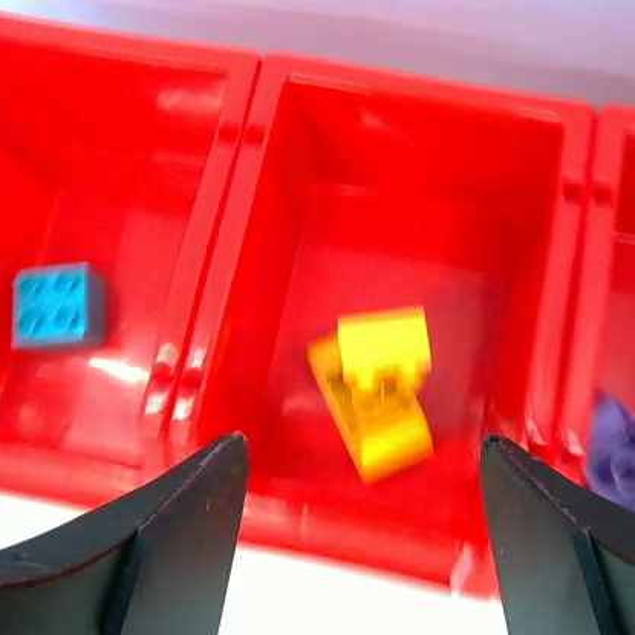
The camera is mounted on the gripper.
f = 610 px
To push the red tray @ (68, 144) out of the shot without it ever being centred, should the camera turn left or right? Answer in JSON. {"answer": "right"}
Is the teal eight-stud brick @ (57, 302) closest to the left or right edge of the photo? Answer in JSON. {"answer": "left"}
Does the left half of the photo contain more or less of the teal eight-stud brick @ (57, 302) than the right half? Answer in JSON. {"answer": "more"}
